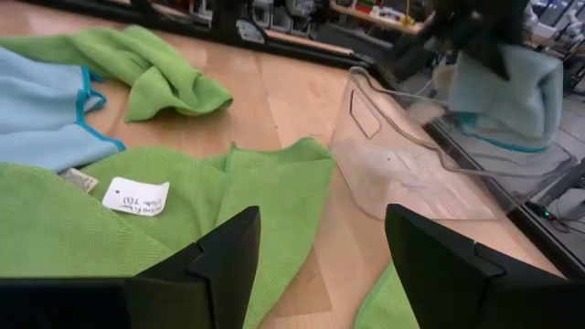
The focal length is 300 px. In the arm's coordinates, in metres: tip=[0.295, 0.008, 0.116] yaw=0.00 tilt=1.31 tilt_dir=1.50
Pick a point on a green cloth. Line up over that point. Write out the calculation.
Green cloth: pixel (126, 55)
Going straight down, the gripper lands: below the picture
Error right in the picture ≈ -0.221 m
Error up in the picture ≈ 0.326 m
Picture right, in the arm's axes = (cos(yaw), sin(yaw)) = (cos(0.00), sin(0.00)) = (1.000, 0.000)
Picture up, in the arm's axes = (-sin(yaw), cos(yaw)) = (0.000, 1.000)
Move = error right × picture right + error up × picture up = -0.221 × (1.000, 0.000) + 0.326 × (0.000, 1.000) = (-0.221, 0.326) m
New position = tip + move = (0.295, 0.008) + (-0.221, 0.326) = (0.074, 0.334) m
Distance to move = √((-0.221)² + 0.326²) = 0.394 m
Already lined up (within 0.02 m)? 0.394 ≥ 0.02, so no
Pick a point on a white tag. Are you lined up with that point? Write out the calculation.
White tag: pixel (134, 197)
Going straight down, the gripper lands: below the picture
Error right in the picture ≈ -0.118 m
Error up in the picture ≈ 0.105 m
Picture right, in the arm's axes = (cos(yaw), sin(yaw)) = (cos(0.00), sin(0.00)) = (1.000, 0.000)
Picture up, in the arm's axes = (-sin(yaw), cos(yaw)) = (0.000, 1.000)
Move = error right × picture right + error up × picture up = -0.118 × (1.000, 0.000) + 0.105 × (0.000, 1.000) = (-0.118, 0.105) m
New position = tip + move = (0.295, 0.008) + (-0.118, 0.105) = (0.177, 0.113) m
Distance to move = √((-0.118)² + 0.105²) = 0.158 m
Lined up (within 0.02 m)? 0.158 ≥ 0.02, so no
